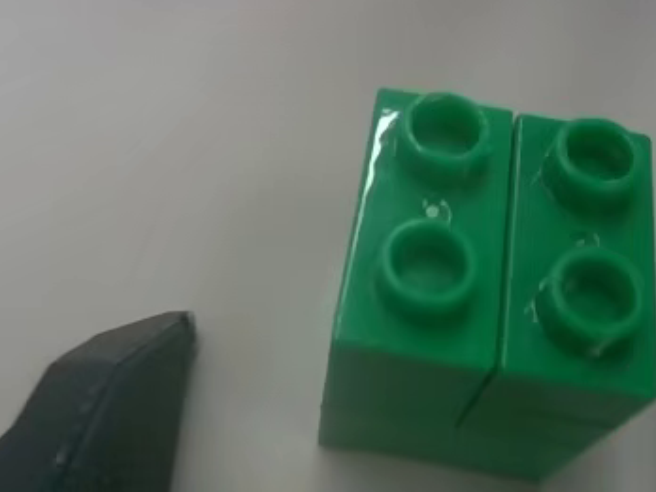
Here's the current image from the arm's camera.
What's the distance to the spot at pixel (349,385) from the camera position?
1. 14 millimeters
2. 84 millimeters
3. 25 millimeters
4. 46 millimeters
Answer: 2
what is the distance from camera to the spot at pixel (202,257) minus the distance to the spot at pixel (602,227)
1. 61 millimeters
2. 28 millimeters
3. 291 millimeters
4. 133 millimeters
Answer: 2
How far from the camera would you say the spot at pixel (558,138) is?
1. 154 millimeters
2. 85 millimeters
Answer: 2
